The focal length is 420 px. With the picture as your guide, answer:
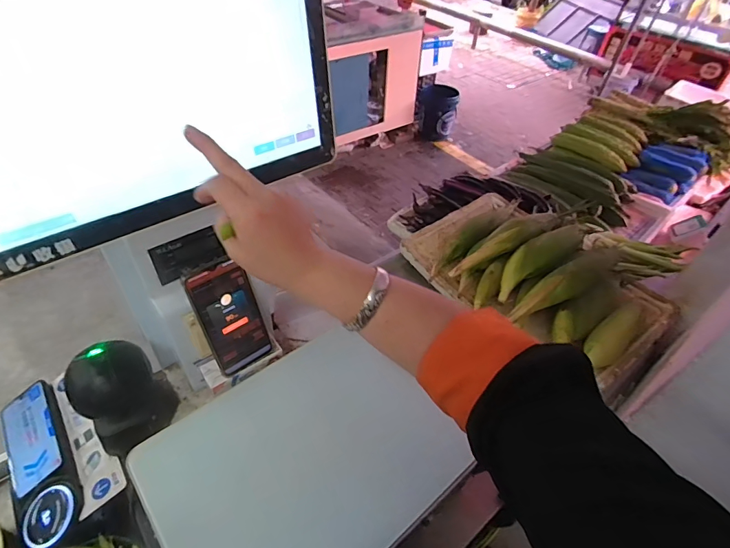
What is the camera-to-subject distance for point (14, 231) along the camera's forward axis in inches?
13.41

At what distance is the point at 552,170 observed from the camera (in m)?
1.56

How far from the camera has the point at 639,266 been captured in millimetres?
1022

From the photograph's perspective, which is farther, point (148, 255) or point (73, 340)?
point (73, 340)

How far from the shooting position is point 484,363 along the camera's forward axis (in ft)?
1.11

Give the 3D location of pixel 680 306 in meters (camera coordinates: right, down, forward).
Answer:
(0.660, 0.067, 0.869)

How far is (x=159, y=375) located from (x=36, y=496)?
0.656 ft

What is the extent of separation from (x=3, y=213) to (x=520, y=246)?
84.8 centimetres

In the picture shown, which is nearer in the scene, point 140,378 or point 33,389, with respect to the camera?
point 140,378

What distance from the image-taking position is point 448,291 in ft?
3.11

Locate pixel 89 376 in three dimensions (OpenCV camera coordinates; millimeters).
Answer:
(-327, 121, 493)

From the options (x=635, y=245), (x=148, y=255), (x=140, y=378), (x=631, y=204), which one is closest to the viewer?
(x=148, y=255)

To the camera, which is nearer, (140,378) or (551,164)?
(140,378)

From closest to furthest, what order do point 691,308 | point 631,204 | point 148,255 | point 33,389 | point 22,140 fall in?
1. point 22,140
2. point 148,255
3. point 33,389
4. point 691,308
5. point 631,204

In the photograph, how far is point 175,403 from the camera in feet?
1.95

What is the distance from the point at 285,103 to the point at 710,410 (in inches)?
23.18

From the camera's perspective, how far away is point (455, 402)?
360 mm

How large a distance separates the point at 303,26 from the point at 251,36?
0.194 feet

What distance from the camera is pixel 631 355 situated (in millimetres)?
810

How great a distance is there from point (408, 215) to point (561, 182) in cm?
58.2

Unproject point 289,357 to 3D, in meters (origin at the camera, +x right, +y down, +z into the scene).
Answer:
(-0.111, 0.123, 0.612)

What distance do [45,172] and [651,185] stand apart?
6.021ft

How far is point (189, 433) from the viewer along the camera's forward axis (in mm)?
514
